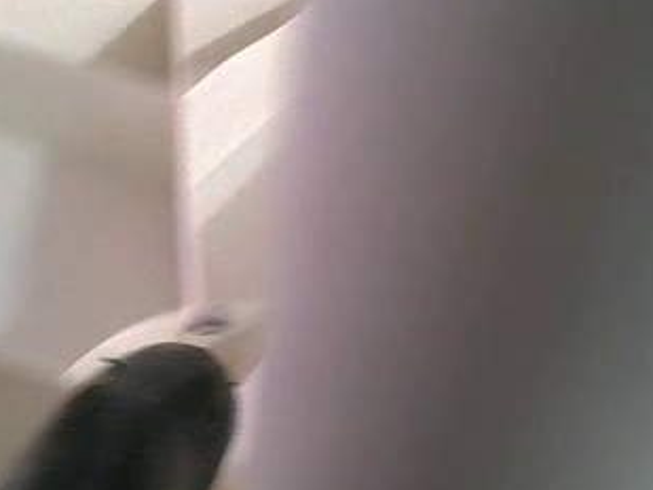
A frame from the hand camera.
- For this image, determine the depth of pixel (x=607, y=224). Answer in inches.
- About 1.9 in.
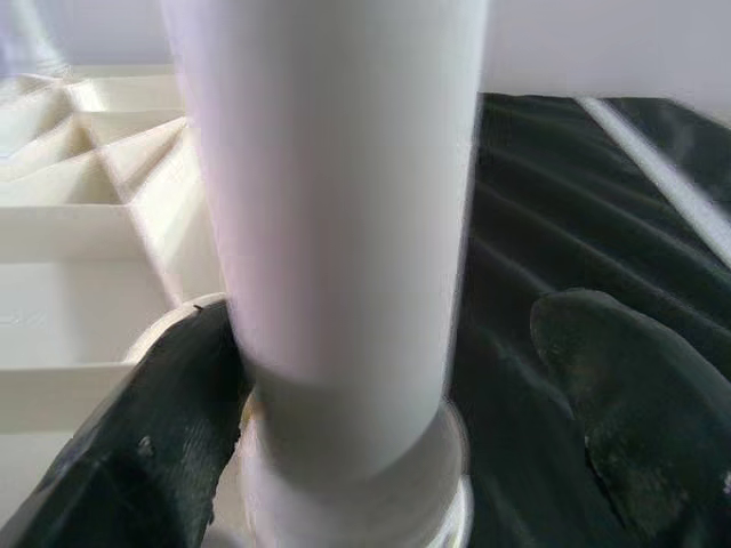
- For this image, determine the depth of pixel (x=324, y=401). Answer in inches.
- About 2.8 in.
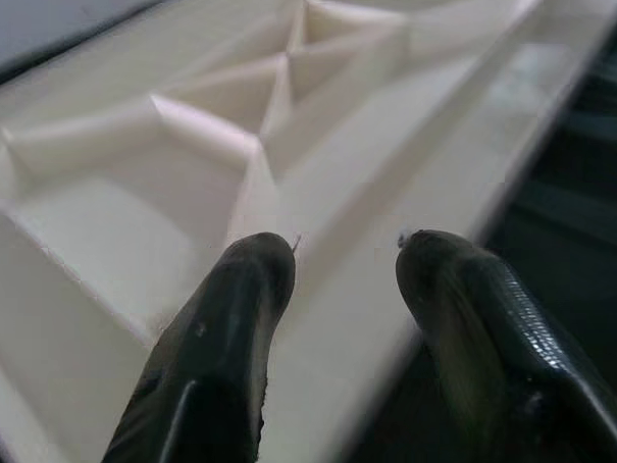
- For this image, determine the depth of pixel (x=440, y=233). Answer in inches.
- About 3.5 in.
